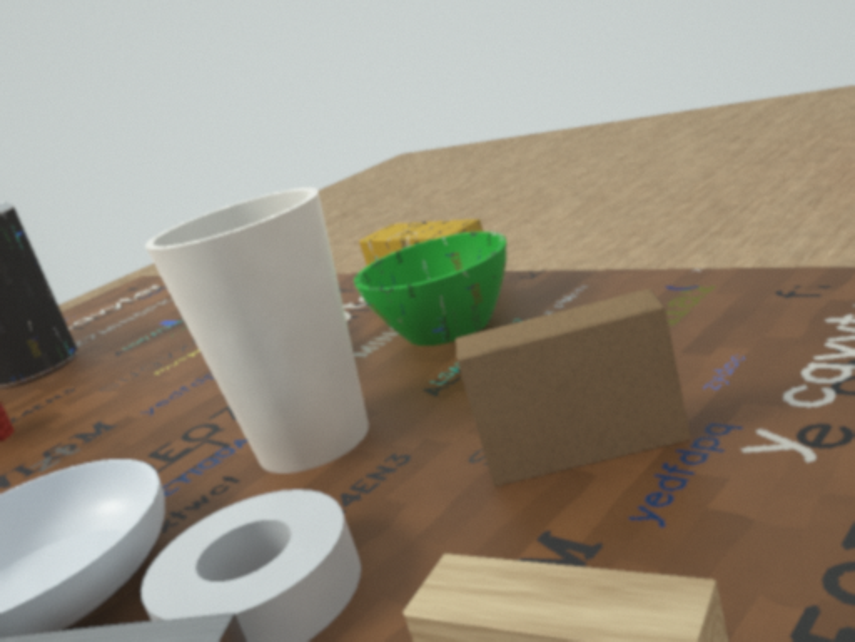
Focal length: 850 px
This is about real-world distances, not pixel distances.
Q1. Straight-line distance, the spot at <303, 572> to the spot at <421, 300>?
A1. 19.5 centimeters

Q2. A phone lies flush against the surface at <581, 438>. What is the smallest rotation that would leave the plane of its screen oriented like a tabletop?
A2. 90°

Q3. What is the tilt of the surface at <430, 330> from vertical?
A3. 31°

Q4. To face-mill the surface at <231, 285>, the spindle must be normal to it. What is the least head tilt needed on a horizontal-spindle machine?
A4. 6°

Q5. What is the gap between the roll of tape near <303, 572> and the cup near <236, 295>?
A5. 4.7 centimeters

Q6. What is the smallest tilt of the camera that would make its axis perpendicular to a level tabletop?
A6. 71°

